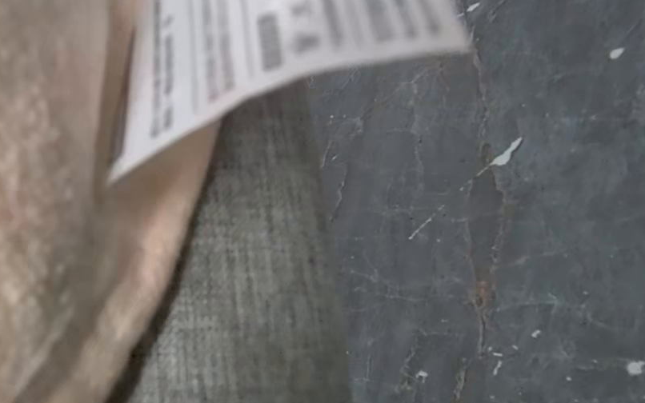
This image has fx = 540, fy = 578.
The surface at (589,85) appears at a camera distance of 28.7 centimetres.
Looking at the surface at (489,357) and the surface at (235,43), what sits nearer the lens is the surface at (235,43).
The depth of the surface at (573,204) is 27.4 centimetres.
The distance between the lens and the surface at (569,189) is 27.7 centimetres.
As far as I can tell, the surface at (136,15) is 6.6 centimetres from the camera.
The distance of the surface at (589,85) from the surface at (235,43) is about 25.8 centimetres.
